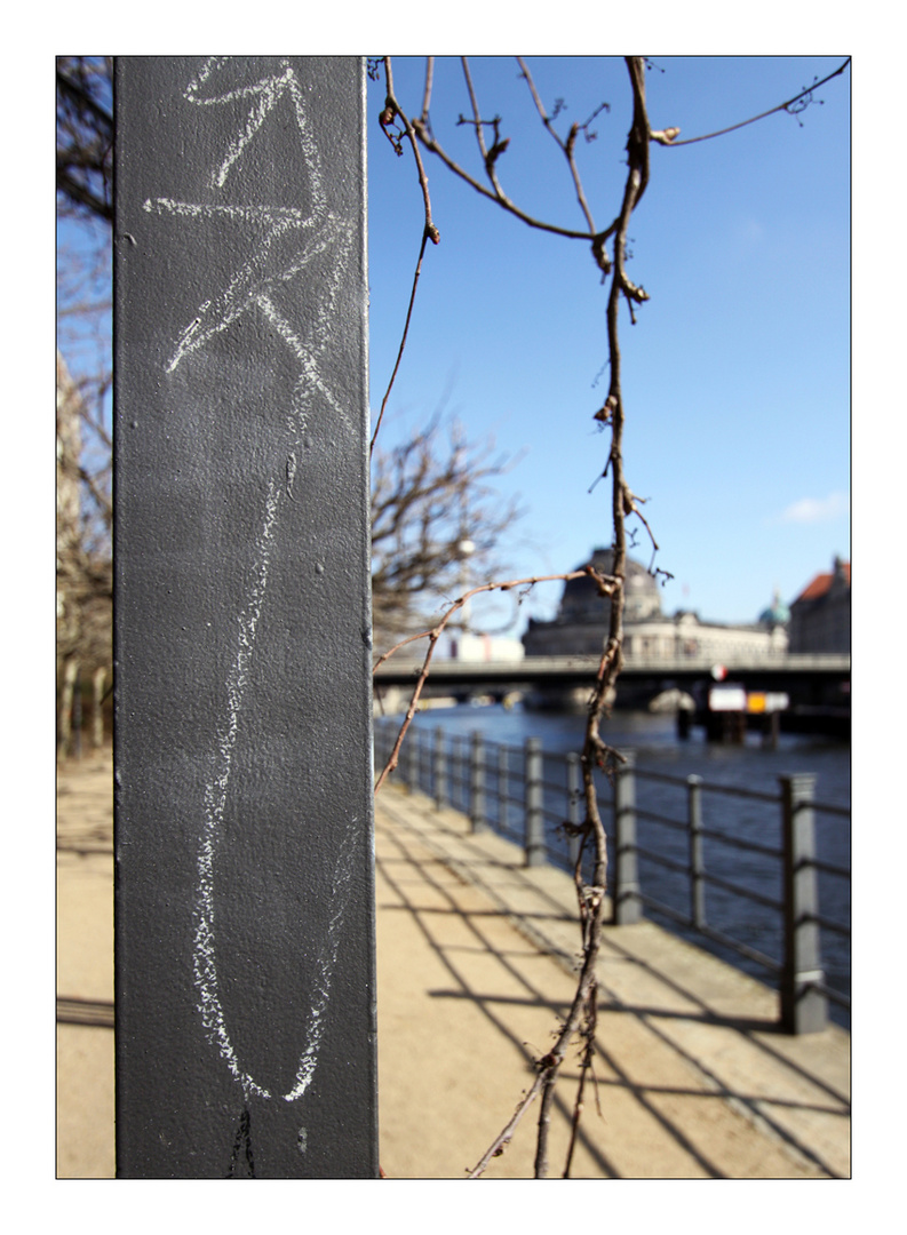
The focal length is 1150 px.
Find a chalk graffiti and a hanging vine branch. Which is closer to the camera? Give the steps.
Chalk graffiti: pixel (307, 345), depth ≈ 57.9 cm
Hanging vine branch: pixel (618, 523), depth ≈ 71.3 cm
Compare the depths: 57.9 < 71.3
Answer: chalk graffiti
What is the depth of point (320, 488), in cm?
57.4
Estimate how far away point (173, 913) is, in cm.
55.6
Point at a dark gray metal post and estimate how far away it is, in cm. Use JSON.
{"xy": [244, 619], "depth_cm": 56.6}
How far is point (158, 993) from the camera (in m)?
0.55
